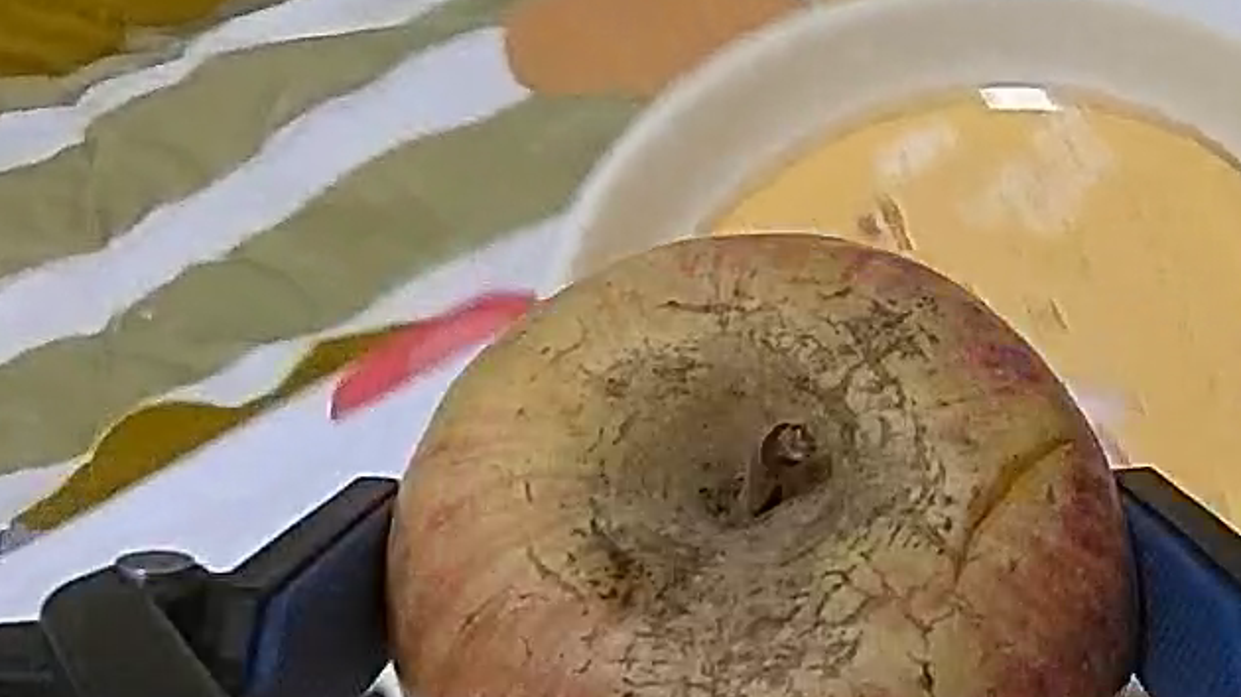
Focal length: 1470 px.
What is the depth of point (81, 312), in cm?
68.0
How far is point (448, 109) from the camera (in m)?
0.693
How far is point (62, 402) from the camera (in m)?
0.648
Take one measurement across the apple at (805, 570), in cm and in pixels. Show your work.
Actual size ≈ 6.3 cm
Edges: (389, 585), (1129, 560)
Apparent size = √((1129 − 389)² + (585 − 560)²) = 740 px
